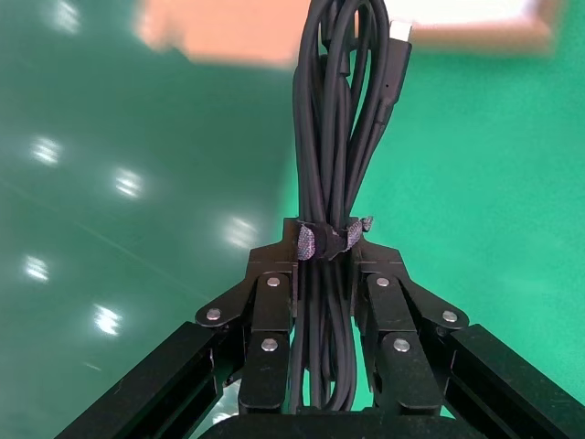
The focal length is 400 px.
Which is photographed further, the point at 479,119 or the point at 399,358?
the point at 479,119

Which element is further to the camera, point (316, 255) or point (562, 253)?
point (562, 253)

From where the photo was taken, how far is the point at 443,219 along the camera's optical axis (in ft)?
1.139

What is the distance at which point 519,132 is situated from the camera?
32.2cm

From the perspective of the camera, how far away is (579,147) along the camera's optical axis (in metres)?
0.314

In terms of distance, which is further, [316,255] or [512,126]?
[512,126]

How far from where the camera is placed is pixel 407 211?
351 millimetres

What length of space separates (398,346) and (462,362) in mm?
19

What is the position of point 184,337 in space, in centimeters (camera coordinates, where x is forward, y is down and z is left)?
(10.0, 2.9, 2.7)

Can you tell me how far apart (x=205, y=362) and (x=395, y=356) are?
0.046 m

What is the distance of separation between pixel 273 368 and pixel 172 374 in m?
0.022

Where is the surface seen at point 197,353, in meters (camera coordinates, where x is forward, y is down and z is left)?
(0.095, 0.032, 0.022)

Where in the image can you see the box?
(496, 29)

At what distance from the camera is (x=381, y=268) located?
0.132m

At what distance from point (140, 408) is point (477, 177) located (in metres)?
0.327

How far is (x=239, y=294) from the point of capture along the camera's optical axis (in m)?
0.119

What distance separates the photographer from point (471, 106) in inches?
12.72

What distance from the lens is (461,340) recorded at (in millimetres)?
98
